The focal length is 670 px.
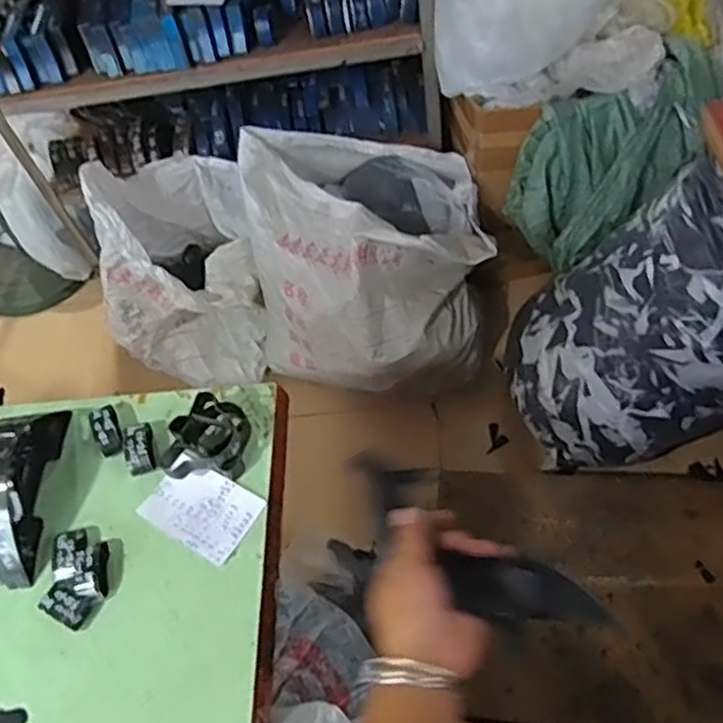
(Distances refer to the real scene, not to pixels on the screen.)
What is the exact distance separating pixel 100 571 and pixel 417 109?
1375 millimetres

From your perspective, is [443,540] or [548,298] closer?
[443,540]

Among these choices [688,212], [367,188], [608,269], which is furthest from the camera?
[367,188]

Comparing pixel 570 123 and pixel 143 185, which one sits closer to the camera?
pixel 570 123

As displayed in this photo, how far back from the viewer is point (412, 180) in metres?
1.652

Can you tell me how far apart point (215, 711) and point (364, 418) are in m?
1.059

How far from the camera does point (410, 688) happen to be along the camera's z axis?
1.353ft

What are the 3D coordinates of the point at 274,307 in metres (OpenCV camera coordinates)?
(-0.220, -0.136, 1.685)

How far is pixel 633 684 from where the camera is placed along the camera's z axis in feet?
4.015

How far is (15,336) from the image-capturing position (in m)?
2.126

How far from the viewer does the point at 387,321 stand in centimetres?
161.5

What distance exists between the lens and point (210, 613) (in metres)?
0.814

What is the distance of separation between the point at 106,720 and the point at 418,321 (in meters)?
1.083

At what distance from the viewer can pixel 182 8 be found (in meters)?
1.452

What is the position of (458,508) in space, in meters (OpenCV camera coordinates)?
(0.218, 0.333, 1.504)

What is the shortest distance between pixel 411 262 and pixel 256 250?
1.236ft

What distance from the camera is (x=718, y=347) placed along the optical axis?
124.0 centimetres

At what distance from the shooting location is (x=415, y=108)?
1.746 meters

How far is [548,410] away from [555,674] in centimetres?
54.4

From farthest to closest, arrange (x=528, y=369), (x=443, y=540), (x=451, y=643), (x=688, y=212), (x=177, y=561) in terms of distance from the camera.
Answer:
1. (x=528, y=369)
2. (x=688, y=212)
3. (x=177, y=561)
4. (x=443, y=540)
5. (x=451, y=643)

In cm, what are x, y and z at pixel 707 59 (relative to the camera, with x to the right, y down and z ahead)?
(74.1, -64.7, 142.7)

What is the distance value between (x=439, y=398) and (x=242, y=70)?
3.070ft
